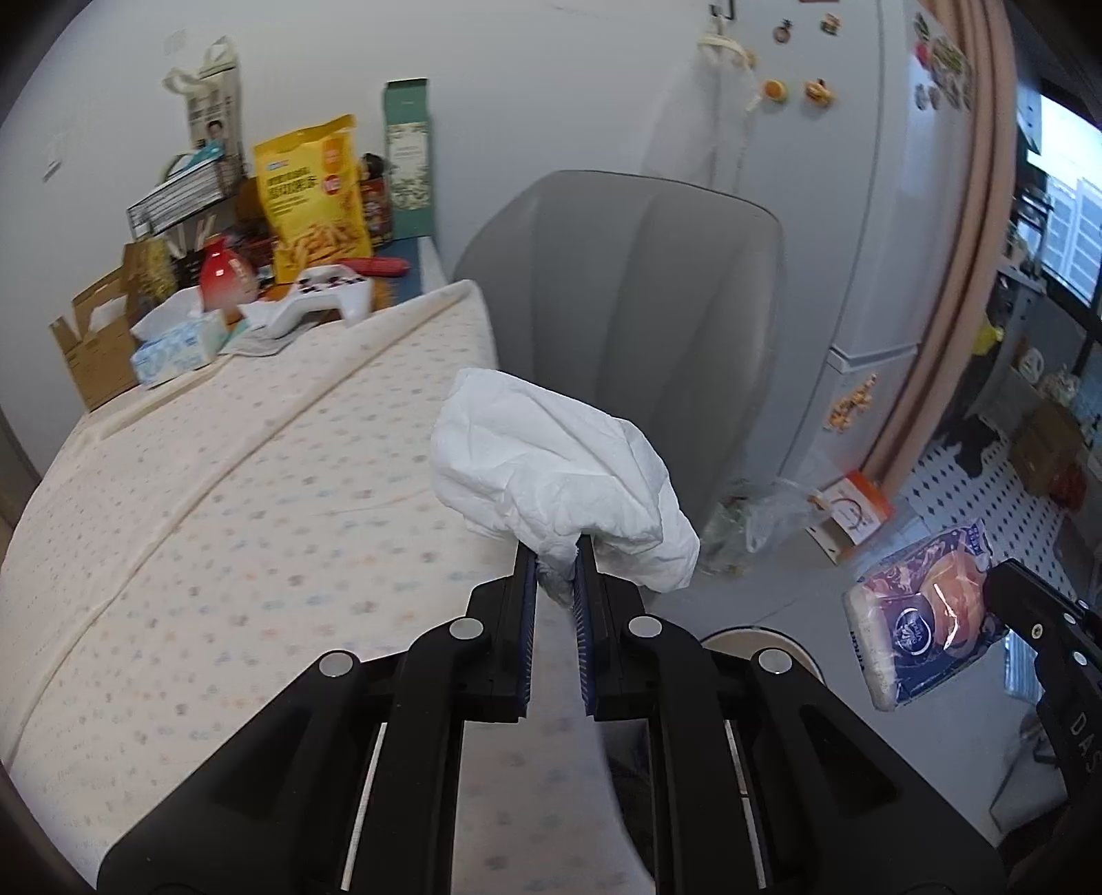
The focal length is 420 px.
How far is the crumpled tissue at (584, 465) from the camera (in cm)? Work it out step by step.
Physical span ≈ 4.8 cm
Edges: (520, 541), (625, 419)
Span in the image = √((625 - 520)² + (541 - 419)²) = 161 px
Distance = focal length × physical span / span in the image = 420 × 4.8 / 161 = 12.5 cm
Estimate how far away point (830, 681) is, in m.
0.746
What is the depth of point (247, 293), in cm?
51.8
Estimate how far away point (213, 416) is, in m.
0.335
